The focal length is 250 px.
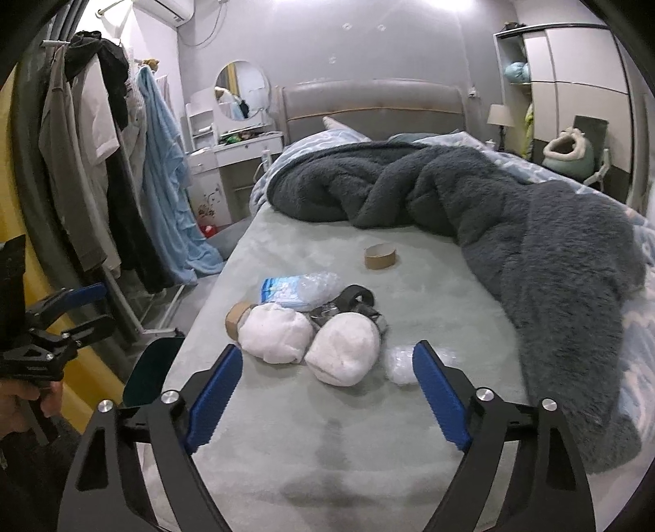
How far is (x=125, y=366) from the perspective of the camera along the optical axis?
708 mm

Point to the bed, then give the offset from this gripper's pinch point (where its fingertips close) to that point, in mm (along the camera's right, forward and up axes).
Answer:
[328, 450], offset (0, 26, -94)

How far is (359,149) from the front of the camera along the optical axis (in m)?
0.57

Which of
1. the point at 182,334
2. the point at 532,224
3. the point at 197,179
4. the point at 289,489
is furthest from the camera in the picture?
the point at 197,179

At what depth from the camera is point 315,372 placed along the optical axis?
21.2 centimetres

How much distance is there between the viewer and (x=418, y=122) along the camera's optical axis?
1.59 metres

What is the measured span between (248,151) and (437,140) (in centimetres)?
129.1

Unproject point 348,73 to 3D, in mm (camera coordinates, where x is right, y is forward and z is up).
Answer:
(166, 1505, 1596)

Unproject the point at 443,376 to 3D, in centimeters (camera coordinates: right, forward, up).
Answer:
(4.4, 8.3, -3.8)

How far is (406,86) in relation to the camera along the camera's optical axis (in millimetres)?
1483

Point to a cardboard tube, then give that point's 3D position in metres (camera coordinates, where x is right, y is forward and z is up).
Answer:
(236, 319), at (-0.091, 0.240, -0.044)

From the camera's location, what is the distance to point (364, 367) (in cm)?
18.2

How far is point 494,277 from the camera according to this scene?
0.27 metres

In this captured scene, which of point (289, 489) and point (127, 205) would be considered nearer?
point (289, 489)

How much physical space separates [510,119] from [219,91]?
2517 mm

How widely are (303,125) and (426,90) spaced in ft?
3.46

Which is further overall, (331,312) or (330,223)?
(330,223)

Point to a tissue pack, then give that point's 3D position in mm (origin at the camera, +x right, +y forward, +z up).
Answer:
(283, 291), at (-56, 318, -20)

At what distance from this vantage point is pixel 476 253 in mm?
313

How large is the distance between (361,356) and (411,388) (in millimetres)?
61
